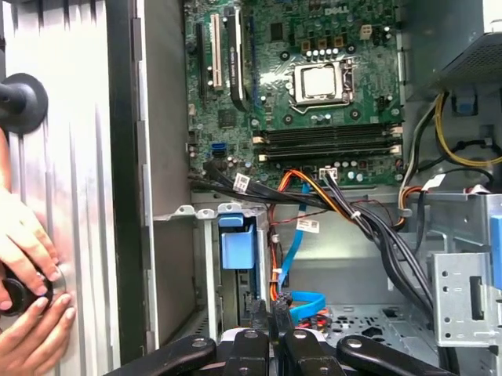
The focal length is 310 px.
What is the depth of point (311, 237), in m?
0.374
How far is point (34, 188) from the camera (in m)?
0.428
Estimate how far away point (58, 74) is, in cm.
42.3
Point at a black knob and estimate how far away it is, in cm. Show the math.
Location: (23, 94)
Edges: (23, 74), (23, 133)
Size in pixels = 133 − 74 = 59 px
Real size ≈ 8.2 cm
Distance from the camera = focal length × real size / size in pixels = 310 × 8.2 / 59 = 43.1 cm
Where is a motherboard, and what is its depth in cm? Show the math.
Location: (293, 78)
Edges: (187, 93), (399, 93)
Size in pixels = 399 − 187 = 212 px
Real size ≈ 24.4 cm
Distance from the camera = focal length × real size / size in pixels = 310 × 24.4 / 212 = 35.7 cm
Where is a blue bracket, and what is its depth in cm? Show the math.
Location: (238, 243)
Edges: (235, 213), (240, 269)
Size in pixels = √((240 − 235)² + (269 − 213)²) = 56 px
Real size ≈ 4.1 cm
Distance from the camera = focal length × real size / size in pixels = 310 × 4.1 / 56 = 22.7 cm
